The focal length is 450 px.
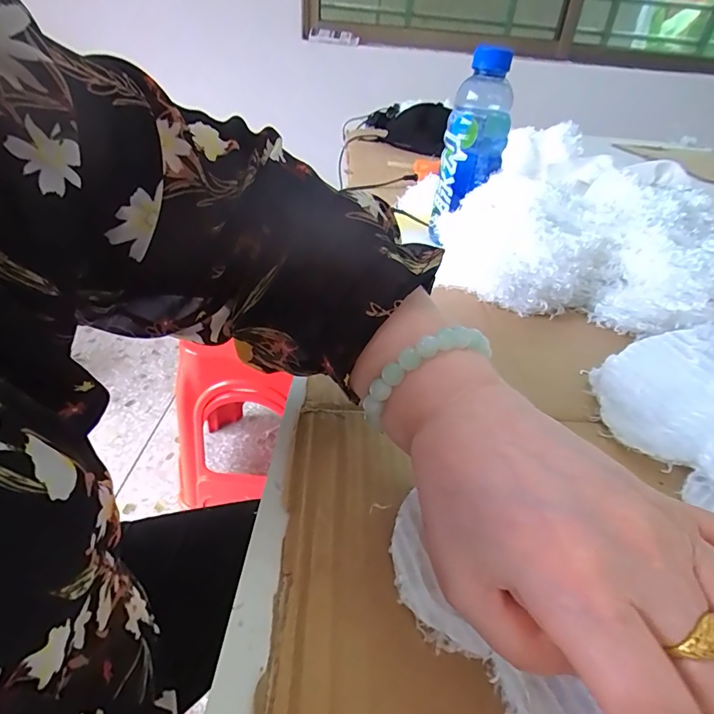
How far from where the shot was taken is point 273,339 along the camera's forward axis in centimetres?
25.3

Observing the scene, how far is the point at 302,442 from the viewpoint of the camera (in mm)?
271

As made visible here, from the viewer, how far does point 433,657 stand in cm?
17.6

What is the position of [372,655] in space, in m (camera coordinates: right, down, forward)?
(0.006, 0.118, 0.177)

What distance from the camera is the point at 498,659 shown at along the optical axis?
17.4 centimetres

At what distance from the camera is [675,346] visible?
31.2cm

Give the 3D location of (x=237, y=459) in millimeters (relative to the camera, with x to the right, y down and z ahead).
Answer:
(-347, 298, 1300)

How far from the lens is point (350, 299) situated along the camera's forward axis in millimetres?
214

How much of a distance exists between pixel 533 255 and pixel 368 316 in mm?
268

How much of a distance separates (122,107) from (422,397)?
174 mm

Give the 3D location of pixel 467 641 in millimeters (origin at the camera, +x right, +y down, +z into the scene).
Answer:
(44, 113, 178)

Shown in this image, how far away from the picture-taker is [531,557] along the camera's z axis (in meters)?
0.130

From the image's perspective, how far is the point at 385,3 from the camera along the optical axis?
2.035 metres

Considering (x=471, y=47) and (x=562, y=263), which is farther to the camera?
(x=471, y=47)

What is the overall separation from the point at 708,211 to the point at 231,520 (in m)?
0.637

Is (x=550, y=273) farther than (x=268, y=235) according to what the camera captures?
Yes

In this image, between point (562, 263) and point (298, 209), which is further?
point (562, 263)

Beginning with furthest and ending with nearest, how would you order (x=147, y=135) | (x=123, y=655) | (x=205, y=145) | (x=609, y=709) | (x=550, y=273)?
1. (x=550, y=273)
2. (x=123, y=655)
3. (x=205, y=145)
4. (x=147, y=135)
5. (x=609, y=709)

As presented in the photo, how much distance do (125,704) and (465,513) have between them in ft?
0.692

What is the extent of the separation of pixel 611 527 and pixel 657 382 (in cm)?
21.5

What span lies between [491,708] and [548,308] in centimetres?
33.2

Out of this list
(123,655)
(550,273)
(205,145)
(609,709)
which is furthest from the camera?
(550,273)

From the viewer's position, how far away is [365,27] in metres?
2.167
